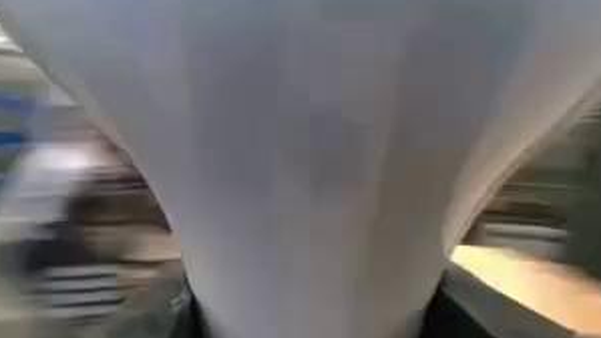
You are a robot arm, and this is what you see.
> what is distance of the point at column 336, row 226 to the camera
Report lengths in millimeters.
~74 mm
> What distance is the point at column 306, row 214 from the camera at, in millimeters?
~73 mm
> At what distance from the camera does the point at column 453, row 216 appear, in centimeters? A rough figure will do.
~8 cm
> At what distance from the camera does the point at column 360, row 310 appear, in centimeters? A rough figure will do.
~8 cm
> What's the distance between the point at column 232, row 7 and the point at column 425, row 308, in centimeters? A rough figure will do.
~5 cm
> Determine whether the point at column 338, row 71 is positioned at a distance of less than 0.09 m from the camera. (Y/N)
Y
